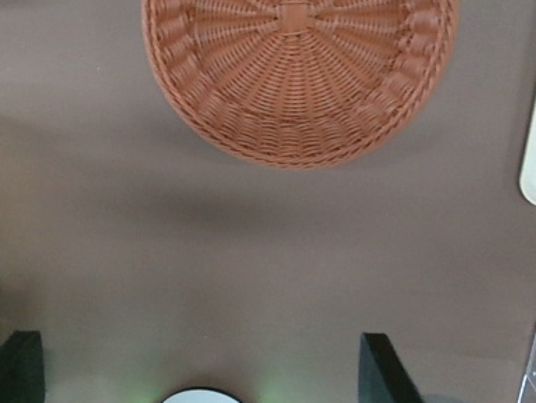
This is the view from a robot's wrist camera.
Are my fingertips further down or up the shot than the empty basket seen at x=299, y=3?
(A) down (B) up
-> A
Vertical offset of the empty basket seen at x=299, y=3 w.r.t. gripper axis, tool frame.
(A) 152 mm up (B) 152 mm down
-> A
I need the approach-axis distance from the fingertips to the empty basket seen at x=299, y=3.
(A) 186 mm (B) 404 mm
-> B
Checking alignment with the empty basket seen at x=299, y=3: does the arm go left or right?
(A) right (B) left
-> A
